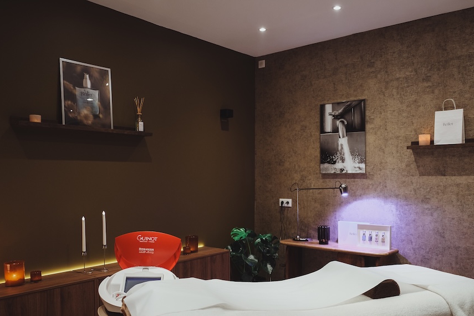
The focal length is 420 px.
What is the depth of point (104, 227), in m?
3.09
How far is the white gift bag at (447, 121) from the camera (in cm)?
326.2
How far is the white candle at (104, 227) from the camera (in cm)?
310.3
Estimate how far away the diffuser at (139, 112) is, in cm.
335.1
